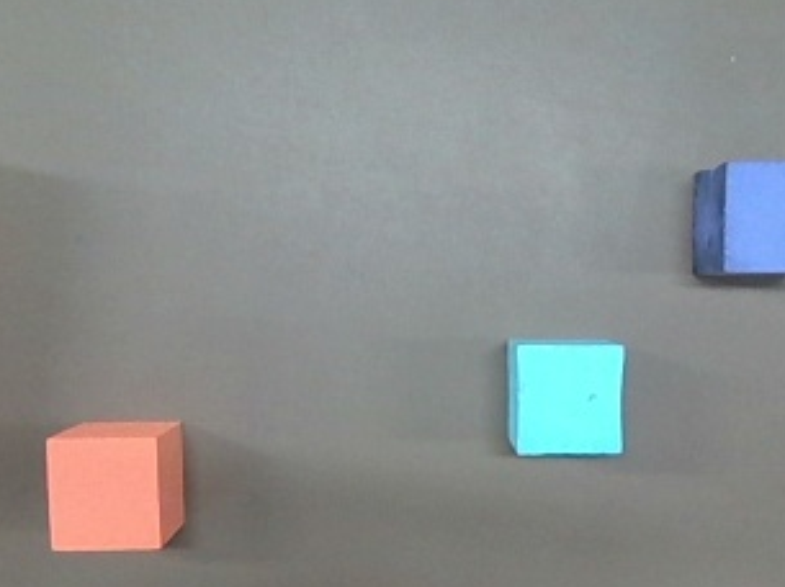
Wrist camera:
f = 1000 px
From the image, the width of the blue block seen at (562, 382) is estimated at 6 cm.
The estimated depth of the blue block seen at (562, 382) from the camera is 54 cm.
